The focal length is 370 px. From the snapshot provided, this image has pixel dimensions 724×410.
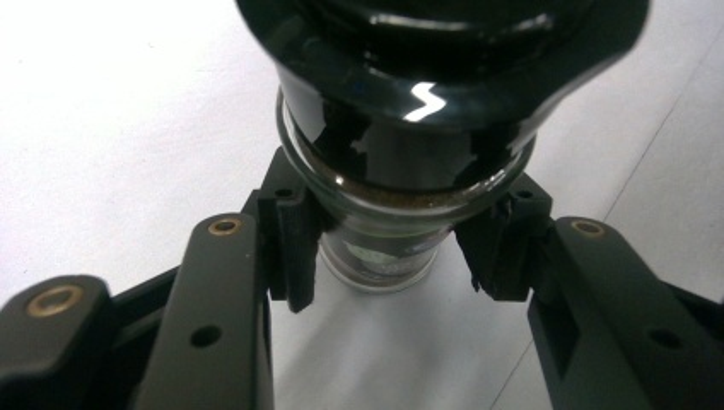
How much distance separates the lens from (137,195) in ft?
0.453

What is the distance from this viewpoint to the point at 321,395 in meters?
0.114

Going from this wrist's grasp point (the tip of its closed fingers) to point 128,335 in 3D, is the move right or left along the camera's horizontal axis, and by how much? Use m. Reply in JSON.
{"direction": "left", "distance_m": 0.033}

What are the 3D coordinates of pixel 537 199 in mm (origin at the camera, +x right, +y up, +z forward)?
(29, 1, 62)

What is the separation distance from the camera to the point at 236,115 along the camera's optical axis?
15.2cm

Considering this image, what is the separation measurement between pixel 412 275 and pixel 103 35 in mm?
174

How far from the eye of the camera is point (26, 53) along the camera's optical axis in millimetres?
162

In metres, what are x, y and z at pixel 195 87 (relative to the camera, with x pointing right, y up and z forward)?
(-0.071, 0.050, 0.156)

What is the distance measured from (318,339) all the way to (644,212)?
0.418ft

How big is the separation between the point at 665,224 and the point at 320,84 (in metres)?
0.157

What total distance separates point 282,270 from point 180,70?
132 millimetres

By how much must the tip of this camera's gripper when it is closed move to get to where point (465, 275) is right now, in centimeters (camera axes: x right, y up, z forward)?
(3.1, -2.9, 2.0)

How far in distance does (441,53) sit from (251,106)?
0.138 meters

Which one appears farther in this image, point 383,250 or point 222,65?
point 222,65

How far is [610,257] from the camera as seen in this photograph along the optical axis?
0.046m

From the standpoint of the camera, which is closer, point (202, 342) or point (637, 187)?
point (202, 342)

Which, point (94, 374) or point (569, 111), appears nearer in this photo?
point (94, 374)

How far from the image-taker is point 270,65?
161 mm

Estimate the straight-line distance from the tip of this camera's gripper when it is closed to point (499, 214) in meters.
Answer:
0.048

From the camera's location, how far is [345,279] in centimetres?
11.8

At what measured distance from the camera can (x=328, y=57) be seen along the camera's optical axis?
0.030 meters

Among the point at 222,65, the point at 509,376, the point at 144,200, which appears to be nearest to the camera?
the point at 509,376

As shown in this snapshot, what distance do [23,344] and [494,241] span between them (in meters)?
0.063

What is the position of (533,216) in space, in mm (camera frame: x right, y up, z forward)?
(28, -2, 61)

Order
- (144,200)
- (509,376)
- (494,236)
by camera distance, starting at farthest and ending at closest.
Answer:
(144,200) → (509,376) → (494,236)

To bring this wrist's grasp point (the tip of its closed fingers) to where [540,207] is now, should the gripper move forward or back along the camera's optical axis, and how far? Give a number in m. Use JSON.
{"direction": "back", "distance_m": 0.047}

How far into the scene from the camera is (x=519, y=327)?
0.122 meters
